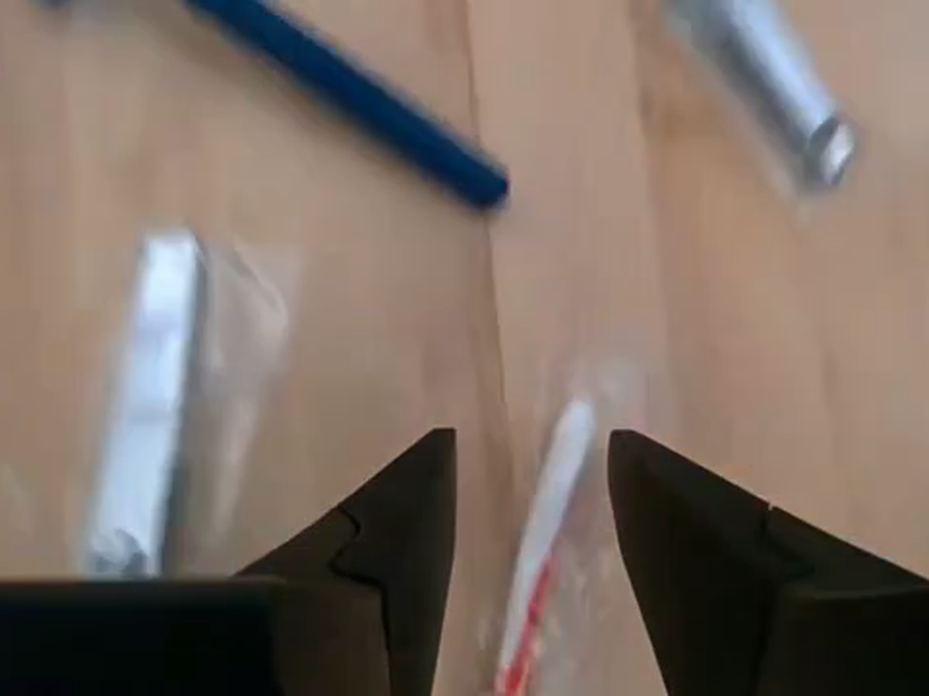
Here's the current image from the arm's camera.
To put the silver tube located at x=765, y=82 on the opposite side of the blue razor handle located at x=362, y=95 in the camera's view, should it be moved right or left?
[a] right
[b] left
[b] left
From the camera's view, does putting your hand on the right side of the silver tube located at x=765, y=82 and pushing move the silver tube located at x=765, y=82 toward the blue razor handle located at x=362, y=95?
[a] no
[b] yes
[b] yes
